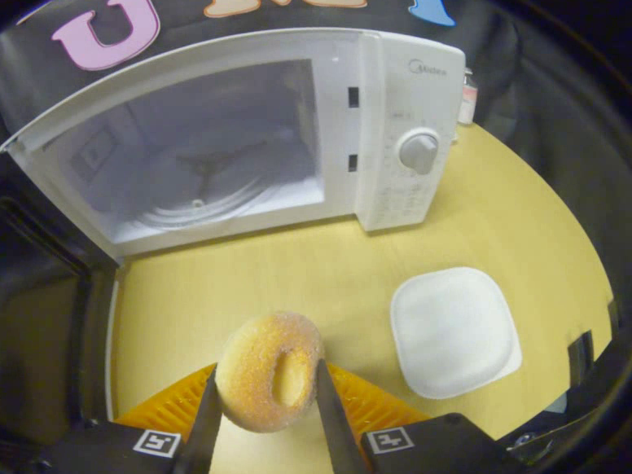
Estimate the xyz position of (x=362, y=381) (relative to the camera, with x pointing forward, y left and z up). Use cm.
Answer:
(11.5, -2.8, -8.3)

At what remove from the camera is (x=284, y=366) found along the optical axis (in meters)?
0.120

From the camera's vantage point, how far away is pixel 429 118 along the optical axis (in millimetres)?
184

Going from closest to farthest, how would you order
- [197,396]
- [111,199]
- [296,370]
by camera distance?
[197,396], [296,370], [111,199]

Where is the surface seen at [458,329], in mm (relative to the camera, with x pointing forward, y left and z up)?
(231, -157, -103)

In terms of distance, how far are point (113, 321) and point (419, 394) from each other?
363mm

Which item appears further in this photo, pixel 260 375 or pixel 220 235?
pixel 220 235

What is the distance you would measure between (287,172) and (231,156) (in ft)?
0.282

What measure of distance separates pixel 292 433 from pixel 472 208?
1.309ft

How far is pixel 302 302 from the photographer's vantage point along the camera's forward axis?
0.873 feet

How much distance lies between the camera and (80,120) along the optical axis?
5.24 inches

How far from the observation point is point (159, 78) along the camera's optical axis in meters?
0.138

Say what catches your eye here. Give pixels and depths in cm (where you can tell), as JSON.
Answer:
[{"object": "white square plate", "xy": [453, 331], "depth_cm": 23.0}, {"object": "small bottle", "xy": [467, 94]}, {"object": "microwave oven", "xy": [267, 134]}, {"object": "glass turntable", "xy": [210, 198]}, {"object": "round dial", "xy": [419, 151], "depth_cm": 20.5}, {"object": "sugar-dusted doughnut", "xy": [269, 372], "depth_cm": 11.1}]

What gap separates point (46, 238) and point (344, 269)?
33.8cm

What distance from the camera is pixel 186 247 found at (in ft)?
1.054

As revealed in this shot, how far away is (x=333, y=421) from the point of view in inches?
3.21

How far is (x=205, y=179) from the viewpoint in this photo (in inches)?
12.45

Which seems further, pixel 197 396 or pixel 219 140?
pixel 219 140
